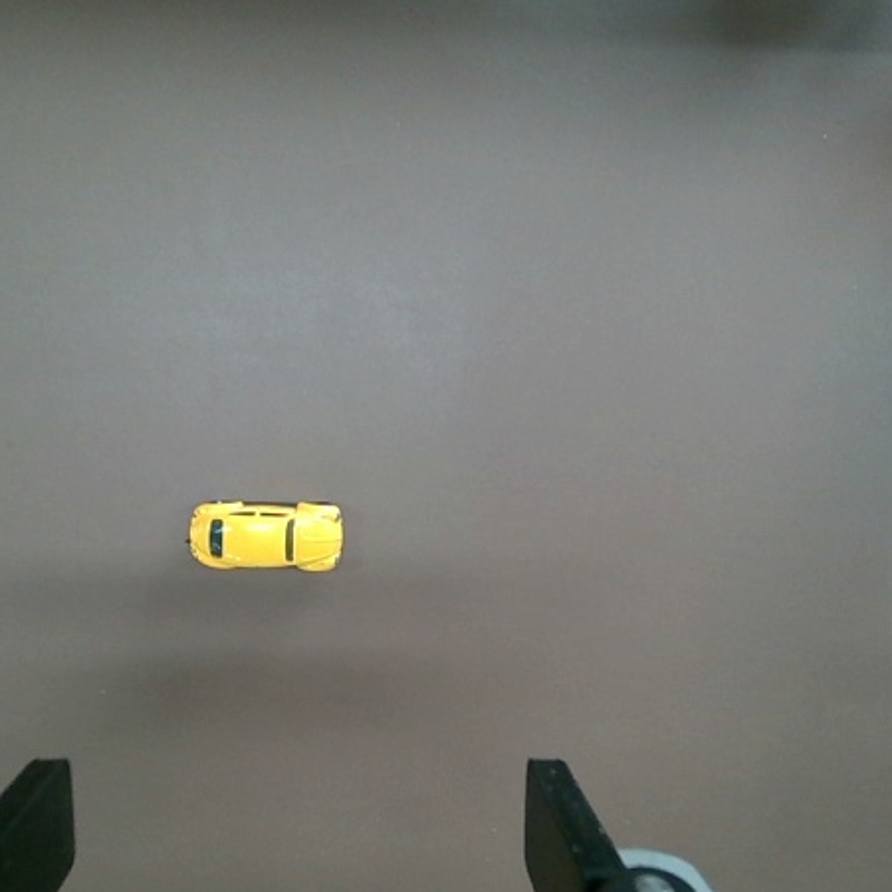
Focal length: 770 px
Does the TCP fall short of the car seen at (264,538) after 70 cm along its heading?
no
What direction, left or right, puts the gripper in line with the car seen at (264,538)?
left
